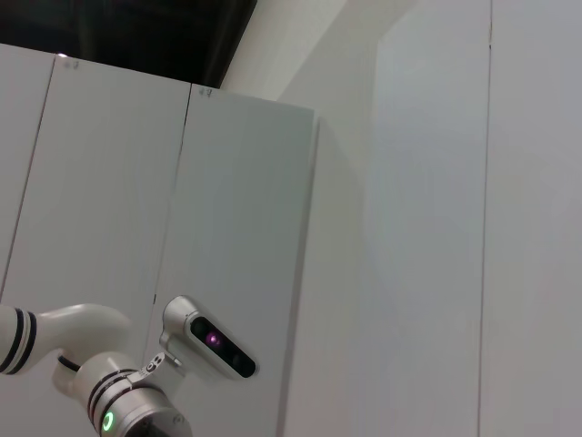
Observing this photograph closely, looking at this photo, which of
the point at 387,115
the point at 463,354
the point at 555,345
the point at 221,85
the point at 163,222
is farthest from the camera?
the point at 221,85

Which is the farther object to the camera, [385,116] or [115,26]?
[115,26]

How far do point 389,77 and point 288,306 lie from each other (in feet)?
2.176

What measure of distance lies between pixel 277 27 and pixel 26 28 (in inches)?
100.18

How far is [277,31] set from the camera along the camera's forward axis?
2158 millimetres

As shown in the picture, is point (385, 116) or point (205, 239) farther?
point (205, 239)

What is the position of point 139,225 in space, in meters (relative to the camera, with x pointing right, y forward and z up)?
(-0.405, 1.420, -0.012)

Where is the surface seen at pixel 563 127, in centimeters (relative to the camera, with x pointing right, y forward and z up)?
(31.0, 64.7, 10.9)

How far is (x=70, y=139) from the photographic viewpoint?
1.415 meters

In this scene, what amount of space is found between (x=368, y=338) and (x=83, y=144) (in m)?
0.889

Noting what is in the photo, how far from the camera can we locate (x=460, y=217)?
0.811 metres

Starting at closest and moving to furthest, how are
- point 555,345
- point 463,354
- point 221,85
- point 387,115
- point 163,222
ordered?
point 555,345 < point 463,354 < point 387,115 < point 163,222 < point 221,85

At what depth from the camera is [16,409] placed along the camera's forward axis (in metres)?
1.299

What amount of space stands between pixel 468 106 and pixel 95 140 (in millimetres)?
980

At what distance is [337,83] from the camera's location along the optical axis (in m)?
1.429

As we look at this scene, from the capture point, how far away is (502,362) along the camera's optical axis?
0.685 m

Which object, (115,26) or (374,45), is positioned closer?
(374,45)

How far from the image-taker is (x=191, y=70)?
4088mm

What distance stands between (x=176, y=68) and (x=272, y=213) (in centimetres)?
291.3

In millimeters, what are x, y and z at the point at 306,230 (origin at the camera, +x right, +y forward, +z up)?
(24, 1488, -27)

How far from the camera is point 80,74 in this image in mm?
1442

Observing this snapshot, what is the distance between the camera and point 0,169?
1370 millimetres

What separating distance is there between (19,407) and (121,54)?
10.569 feet
